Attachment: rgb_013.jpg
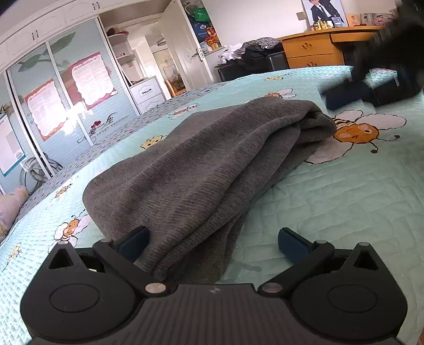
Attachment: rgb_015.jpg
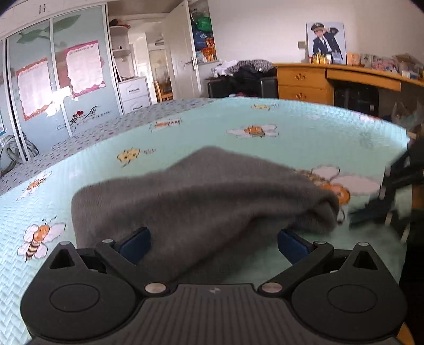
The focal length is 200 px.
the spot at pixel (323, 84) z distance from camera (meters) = 1.16
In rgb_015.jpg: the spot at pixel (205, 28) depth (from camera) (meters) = 2.20
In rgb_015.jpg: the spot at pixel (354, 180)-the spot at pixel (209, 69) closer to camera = spot at pixel (354, 180)
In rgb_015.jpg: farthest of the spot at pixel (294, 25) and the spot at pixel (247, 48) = spot at pixel (247, 48)
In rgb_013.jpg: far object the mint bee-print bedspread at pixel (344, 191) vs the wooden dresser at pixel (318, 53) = wooden dresser
